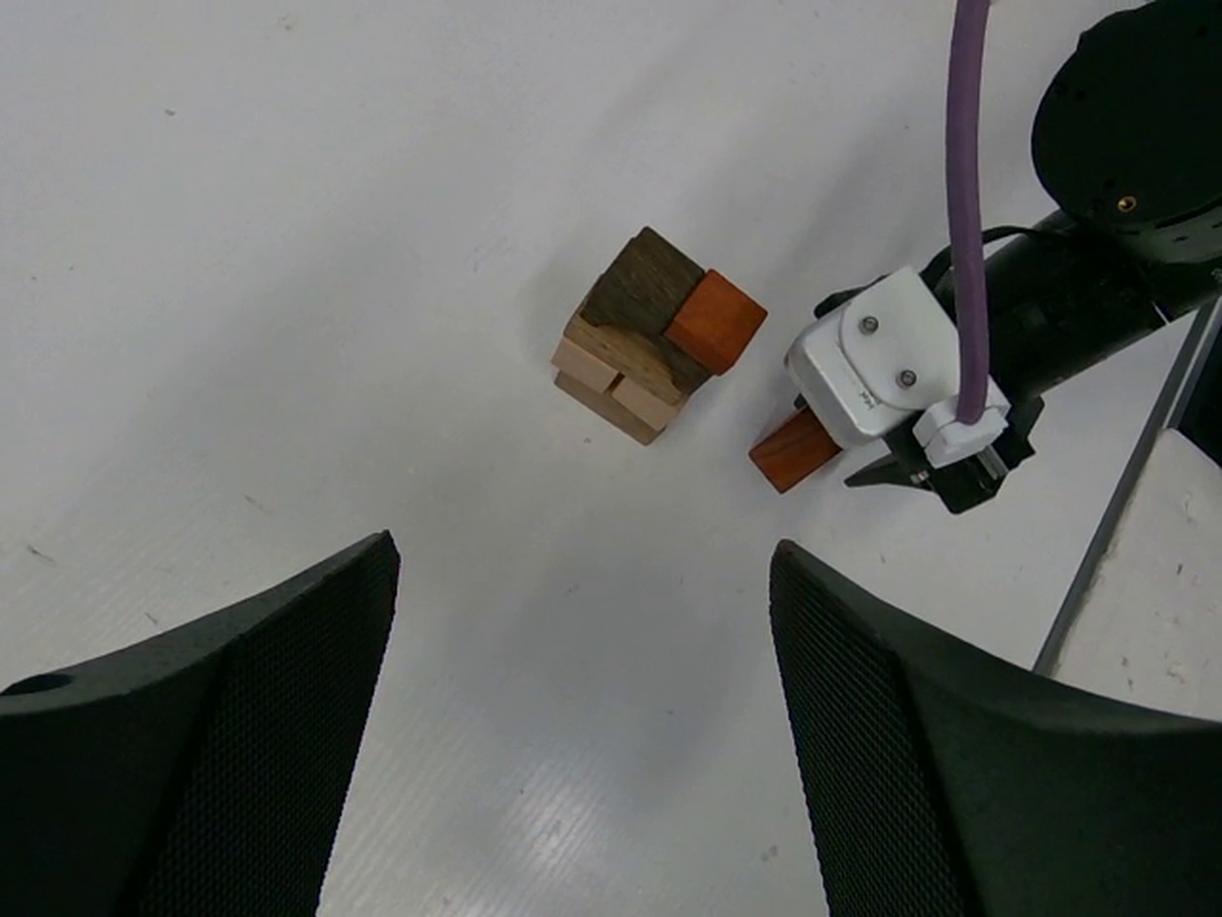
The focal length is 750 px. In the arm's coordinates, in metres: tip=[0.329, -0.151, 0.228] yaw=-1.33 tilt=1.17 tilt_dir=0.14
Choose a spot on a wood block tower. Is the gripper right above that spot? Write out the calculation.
Wood block tower: at (655, 335)
Spot straight below the gripper: (493, 622)
Offset right in the picture ≈ 0.051 m
Offset up in the picture ≈ 0.108 m
Picture right, in the arm's axes = (cos(yaw), sin(yaw)) = (cos(-1.33), sin(-1.33)) = (0.238, -0.971)
Picture up, in the arm's axes = (-sin(yaw), cos(yaw)) = (0.971, 0.238)
Move = offset right × picture right + offset up × picture up = 0.051 × (0.238, -0.971) + 0.108 × (0.971, 0.238) = (0.117, -0.024) m
New position = tip + move = (0.329, -0.151) + (0.117, -0.024) = (0.446, -0.175) m
Distance to move = √(0.117² + (-0.024)²) = 0.119 m
Lined up (within 0.02 m)? 0.119 ≥ 0.02, so no
